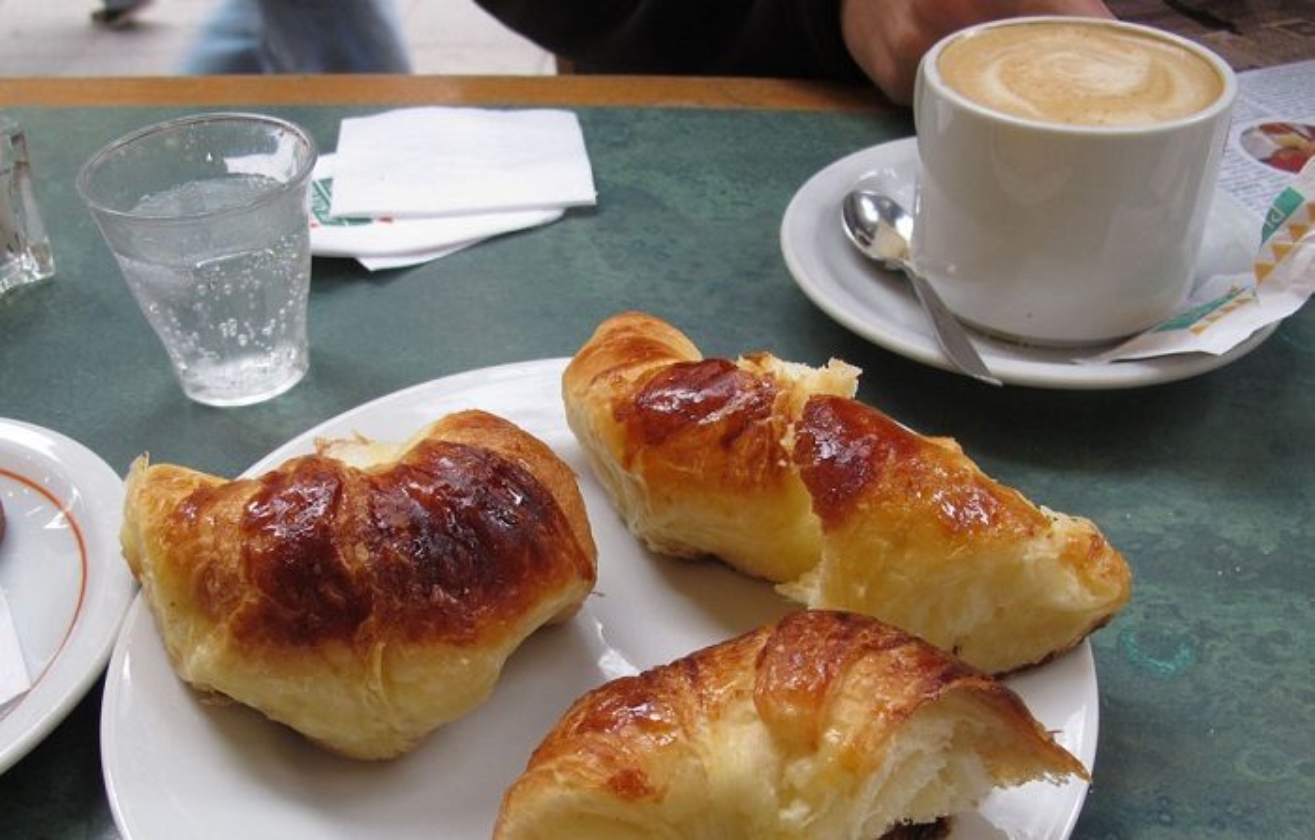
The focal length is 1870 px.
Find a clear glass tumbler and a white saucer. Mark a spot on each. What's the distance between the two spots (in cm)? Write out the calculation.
Clear glass tumbler: pixel (213, 245), depth: about 51.1 cm
White saucer: pixel (902, 311), depth: about 54.1 cm
Difference across the image: about 19.3 cm
Depth difference = 54.1 - 51.1 = 3.0 cm
Total distance = sqrt(difference across the image^2 + depth difference^2) = sqrt(19.3^2 + 3.0^2) = 19.5 cm
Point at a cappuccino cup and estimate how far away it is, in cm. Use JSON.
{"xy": [1067, 175], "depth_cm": 49.3}
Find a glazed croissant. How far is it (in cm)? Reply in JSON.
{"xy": [833, 498], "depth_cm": 41.7}
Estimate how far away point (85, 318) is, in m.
0.566
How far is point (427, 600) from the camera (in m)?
0.401
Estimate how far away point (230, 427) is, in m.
0.517
